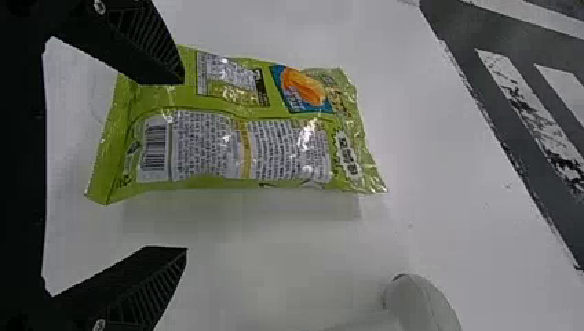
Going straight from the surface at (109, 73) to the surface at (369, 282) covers 31.3 cm.
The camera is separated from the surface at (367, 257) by 27.2 cm.
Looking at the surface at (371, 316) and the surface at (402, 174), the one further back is the surface at (402, 174).
